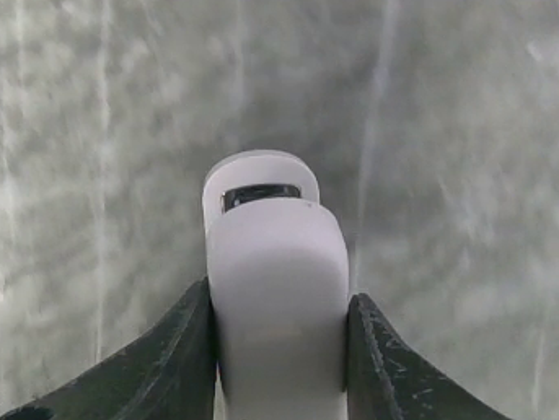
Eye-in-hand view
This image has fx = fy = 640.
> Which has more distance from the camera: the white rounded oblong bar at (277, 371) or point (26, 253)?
Point (26, 253)
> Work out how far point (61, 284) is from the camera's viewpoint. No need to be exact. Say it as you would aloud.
Seven inches
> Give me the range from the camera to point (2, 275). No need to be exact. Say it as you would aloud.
Seven inches
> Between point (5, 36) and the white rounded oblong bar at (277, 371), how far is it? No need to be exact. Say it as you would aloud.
Four inches
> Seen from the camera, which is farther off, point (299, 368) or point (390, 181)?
Point (390, 181)
